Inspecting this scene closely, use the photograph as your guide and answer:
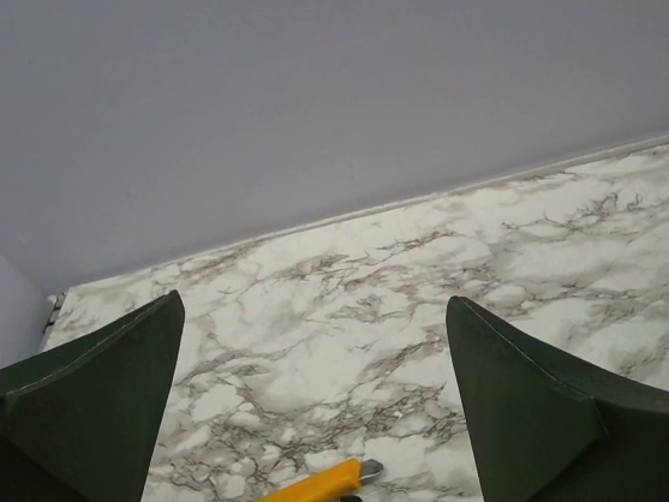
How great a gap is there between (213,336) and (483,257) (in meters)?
0.35

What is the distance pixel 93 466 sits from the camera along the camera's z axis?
0.09 m

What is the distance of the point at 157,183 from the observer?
0.64 meters

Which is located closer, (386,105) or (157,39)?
(157,39)

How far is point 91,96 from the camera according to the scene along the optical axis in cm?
55.4

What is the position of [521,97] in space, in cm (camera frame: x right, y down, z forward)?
(24.4, -20.0, 60.8)

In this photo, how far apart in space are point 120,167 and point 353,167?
31.1 cm

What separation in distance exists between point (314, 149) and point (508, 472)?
0.56m

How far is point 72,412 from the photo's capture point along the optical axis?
3.36 inches

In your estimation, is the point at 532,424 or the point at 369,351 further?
the point at 369,351

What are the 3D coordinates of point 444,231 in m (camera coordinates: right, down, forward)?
(0.146, -0.026, 0.624)

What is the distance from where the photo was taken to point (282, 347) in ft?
1.81

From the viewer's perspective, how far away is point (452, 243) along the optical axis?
1.986ft

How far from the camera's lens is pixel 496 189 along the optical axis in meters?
0.66

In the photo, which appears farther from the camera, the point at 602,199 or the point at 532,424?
the point at 602,199

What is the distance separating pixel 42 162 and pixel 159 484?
424mm

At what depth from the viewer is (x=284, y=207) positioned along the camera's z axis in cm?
68.7

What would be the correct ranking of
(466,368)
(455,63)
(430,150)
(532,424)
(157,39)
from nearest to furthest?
1. (532,424)
2. (466,368)
3. (157,39)
4. (455,63)
5. (430,150)

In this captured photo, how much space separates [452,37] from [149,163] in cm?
41.3

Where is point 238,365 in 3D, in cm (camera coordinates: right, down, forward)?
(-11.2, 13.4, 54.9)

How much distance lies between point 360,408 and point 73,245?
49.6cm

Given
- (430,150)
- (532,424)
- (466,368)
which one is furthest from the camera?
(430,150)

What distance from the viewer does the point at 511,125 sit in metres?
0.63
